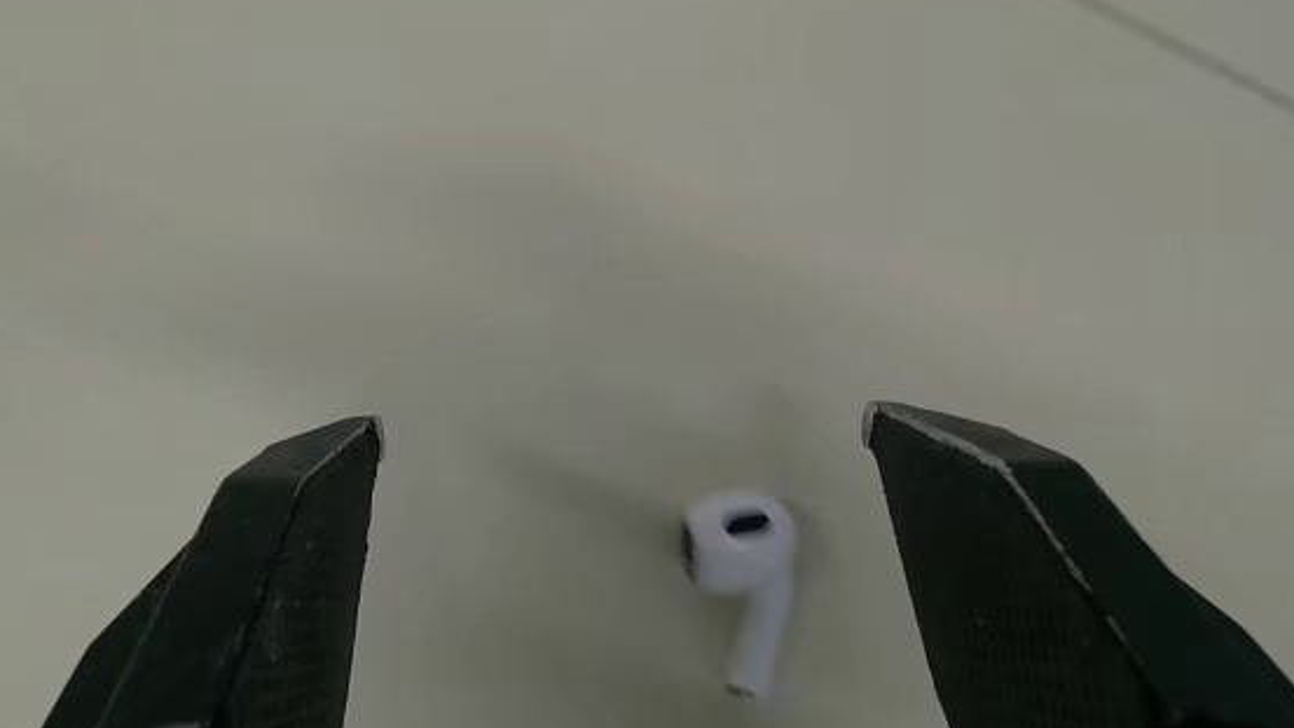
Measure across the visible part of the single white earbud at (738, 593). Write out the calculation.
Physical size: about 2.7 cm
Edges: (738, 492), (738, 696)
Size in the image = 696 - 492 = 204 px
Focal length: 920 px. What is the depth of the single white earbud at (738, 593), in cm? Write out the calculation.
Distance from the camera = focal length * physical size / size in the image = 920 * 2.7 / 204 = 12.2 cm
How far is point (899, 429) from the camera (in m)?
0.097
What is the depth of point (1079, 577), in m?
0.064
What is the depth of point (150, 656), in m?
0.061
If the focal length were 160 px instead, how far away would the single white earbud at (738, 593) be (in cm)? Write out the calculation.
Distance from the camera = focal length * physical size / size in the image = 160 * 2.7 / 204 = 2.1 cm
